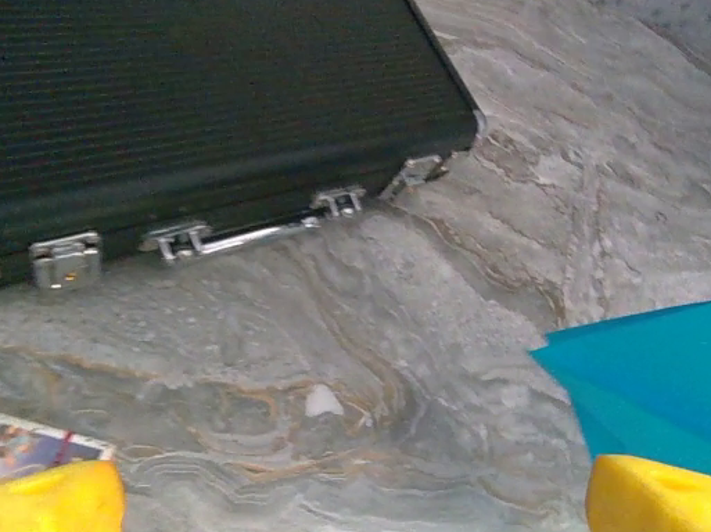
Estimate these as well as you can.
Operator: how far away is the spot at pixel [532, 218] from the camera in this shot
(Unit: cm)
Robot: 42.3 cm
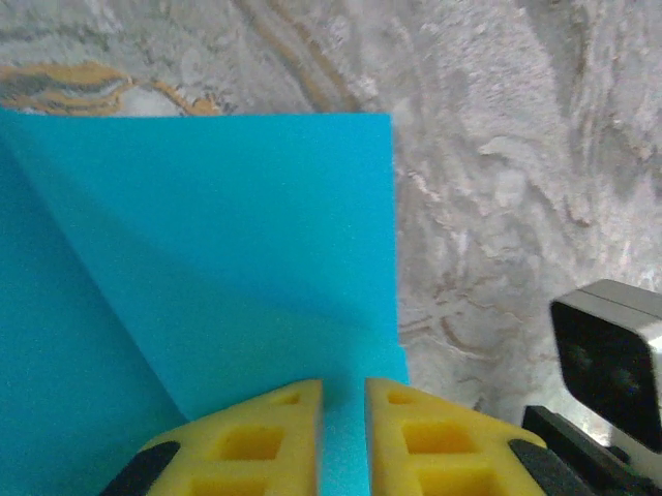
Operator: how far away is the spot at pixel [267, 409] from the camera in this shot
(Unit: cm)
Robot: 7.4 cm
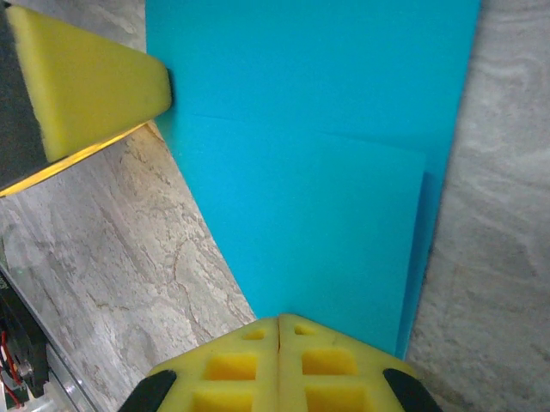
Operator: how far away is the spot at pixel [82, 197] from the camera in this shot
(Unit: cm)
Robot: 16.8 cm
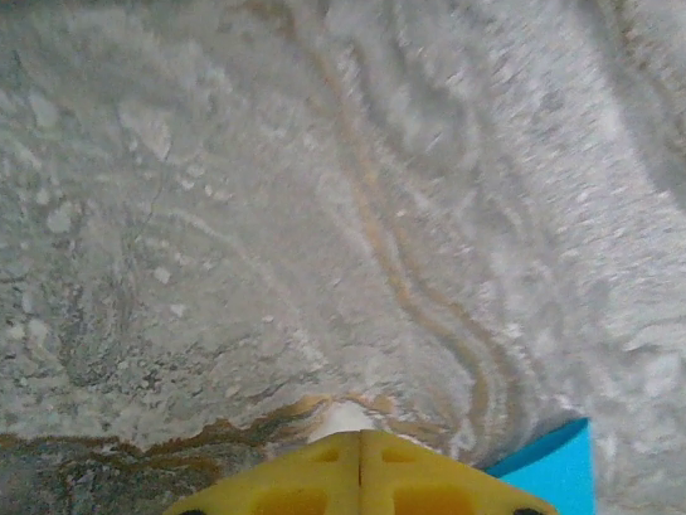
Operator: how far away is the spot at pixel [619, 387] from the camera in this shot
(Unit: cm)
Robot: 16.2 cm
